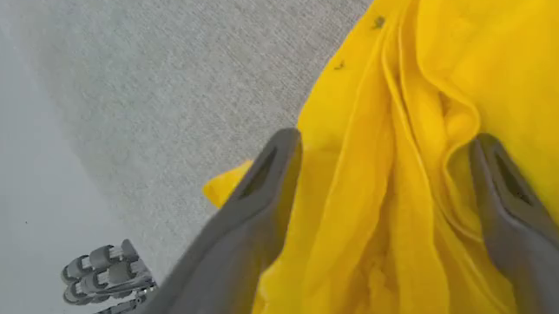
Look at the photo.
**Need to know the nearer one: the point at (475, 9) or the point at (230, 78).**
the point at (475, 9)

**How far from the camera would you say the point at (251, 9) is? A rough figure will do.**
17 cm

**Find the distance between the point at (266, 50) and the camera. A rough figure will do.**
16 cm

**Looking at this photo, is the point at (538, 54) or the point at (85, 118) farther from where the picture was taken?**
the point at (85, 118)

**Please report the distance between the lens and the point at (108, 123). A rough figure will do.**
23 cm

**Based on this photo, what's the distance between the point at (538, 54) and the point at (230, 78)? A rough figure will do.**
12 cm

